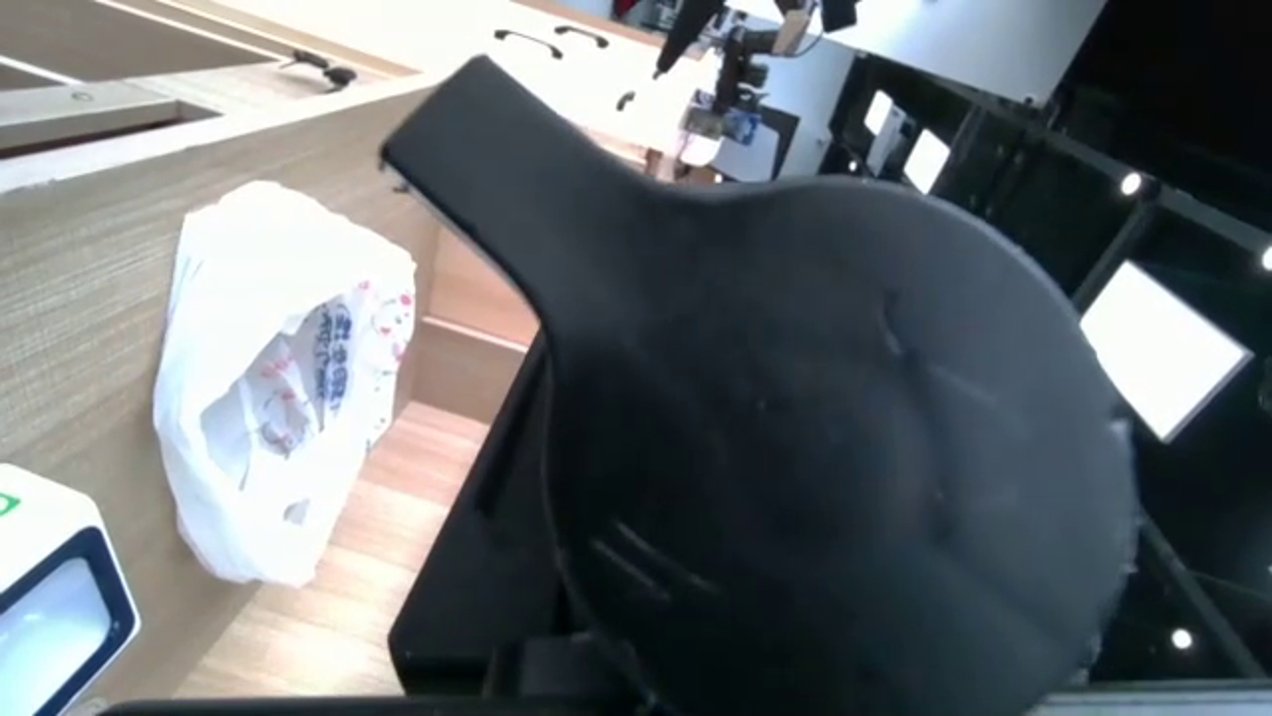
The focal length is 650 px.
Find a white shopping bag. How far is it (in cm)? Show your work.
Location: (293, 285)
Endpoints: (248, 579), (309, 200)
Apparent span = √((309 − 248)² + (579 − 200)²) = 384 px
Real span ≈ 27.5 cm
Depth = focal length × real span ÷ apparent span = 650 × 27.5 ÷ 384 = 46.5 cm
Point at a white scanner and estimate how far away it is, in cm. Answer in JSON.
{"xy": [68, 607], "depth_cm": 32.9}
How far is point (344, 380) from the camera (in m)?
0.661
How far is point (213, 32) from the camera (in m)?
0.791
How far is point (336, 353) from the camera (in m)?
0.645
